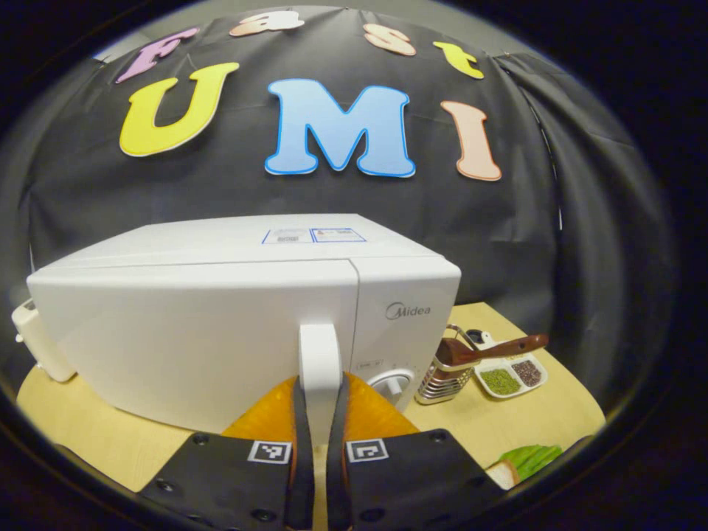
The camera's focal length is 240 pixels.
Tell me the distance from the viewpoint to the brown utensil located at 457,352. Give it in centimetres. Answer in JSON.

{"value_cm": 27.5}

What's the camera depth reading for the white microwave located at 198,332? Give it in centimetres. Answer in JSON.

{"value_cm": 11.8}

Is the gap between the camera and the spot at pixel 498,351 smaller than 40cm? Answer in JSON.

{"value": true}

